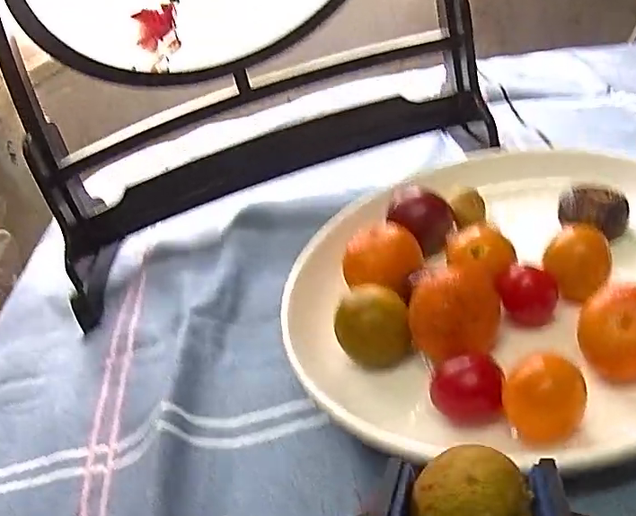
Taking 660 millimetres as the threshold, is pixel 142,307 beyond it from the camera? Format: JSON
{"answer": false}
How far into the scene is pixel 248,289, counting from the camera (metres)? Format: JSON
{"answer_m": 0.367}
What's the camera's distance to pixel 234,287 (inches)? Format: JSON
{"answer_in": 14.5}
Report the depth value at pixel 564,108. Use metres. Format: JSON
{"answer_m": 0.487}
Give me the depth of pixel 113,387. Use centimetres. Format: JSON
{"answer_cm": 32.8}
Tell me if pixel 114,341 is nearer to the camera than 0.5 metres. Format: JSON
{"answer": true}
